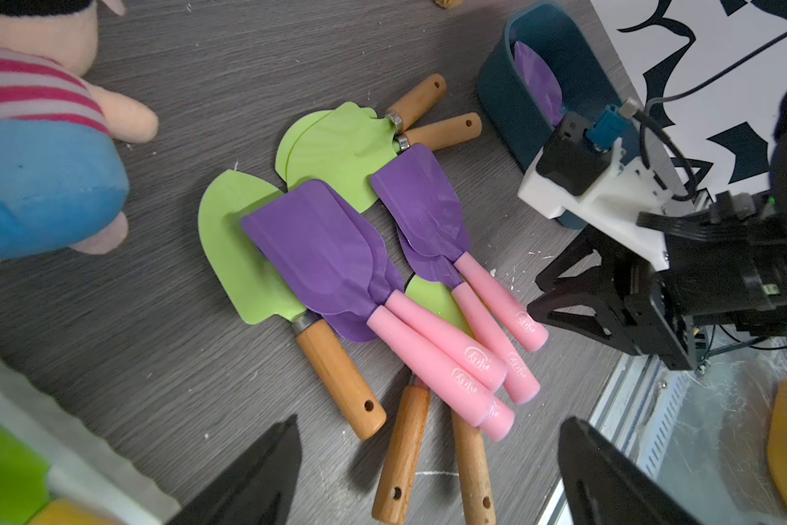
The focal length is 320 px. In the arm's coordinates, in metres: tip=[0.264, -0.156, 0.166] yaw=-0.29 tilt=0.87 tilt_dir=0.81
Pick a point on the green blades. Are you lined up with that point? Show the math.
Green blades: at (237, 245)
Going straight down, the gripper lands at: (330, 397)
Error right in the picture ≈ -0.065 m
Error up in the picture ≈ 0.088 m
Picture right, in the arm's axes = (cos(yaw), sin(yaw)) = (cos(-0.29), sin(-0.29)) = (0.958, -0.286)
Picture up, in the arm's axes = (-sin(yaw), cos(yaw)) = (0.286, 0.958)
Move = error right × picture right + error up × picture up = -0.065 × (0.958, -0.286) + 0.088 × (0.286, 0.958) = (-0.037, 0.103) m
New position = tip + move = (0.264, -0.156) + (-0.037, 0.103) = (0.227, -0.053) m
Distance to move = √((-0.037)² + 0.103²) = 0.109 m
Lined up (within 0.02 m)? 0.109 ≥ 0.02, so no
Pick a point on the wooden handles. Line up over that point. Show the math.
Wooden handles: at (340, 381)
Going straight down, the gripper lands at: (330, 397)
Error right in the picture ≈ 0.004 m
Error up in the picture ≈ 0.010 m
Picture right, in the arm's axes = (cos(yaw), sin(yaw)) = (cos(-0.29), sin(-0.29)) = (0.958, -0.286)
Picture up, in the arm's axes = (-sin(yaw), cos(yaw)) = (0.286, 0.958)
Move = error right × picture right + error up × picture up = 0.004 × (0.958, -0.286) + 0.010 × (0.286, 0.958) = (0.007, 0.008) m
New position = tip + move = (0.264, -0.156) + (0.007, 0.008) = (0.271, -0.148) m
Distance to move = √(0.007² + 0.008²) = 0.011 m
Lined up already (within 0.02 m)? 0.011 < 0.02, so yes
